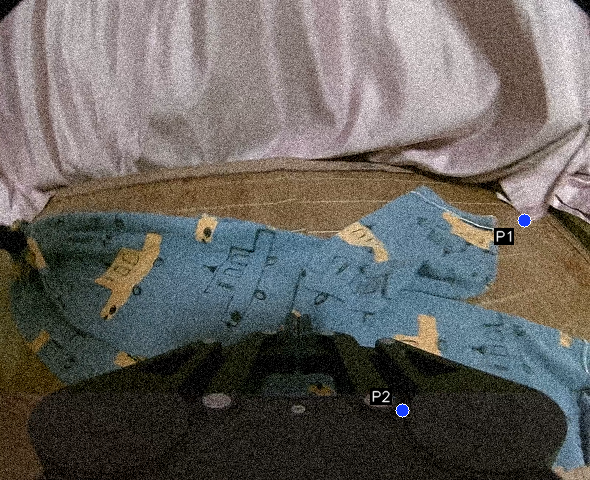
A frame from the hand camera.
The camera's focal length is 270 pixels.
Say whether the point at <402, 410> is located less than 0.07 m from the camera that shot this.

yes

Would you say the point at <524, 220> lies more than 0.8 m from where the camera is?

no

